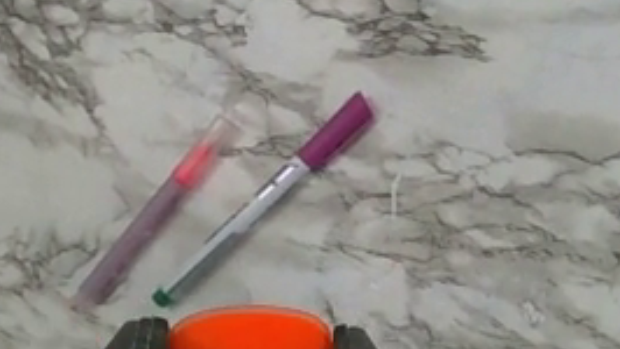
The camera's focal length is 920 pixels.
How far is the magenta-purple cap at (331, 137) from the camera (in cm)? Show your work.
Actual span ≈ 4.0 cm
Opposite edges: (306, 163), (367, 102)
Span in the image = sqrt((367 - 306)^2 + (163 - 102)^2) = 86 px
Depth = focal length * actual span / span in the image = 920 * 4.0 / 86 = 42.8 cm
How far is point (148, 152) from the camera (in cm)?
47.3
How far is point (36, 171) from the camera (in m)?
0.497
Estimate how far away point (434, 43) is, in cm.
42.6
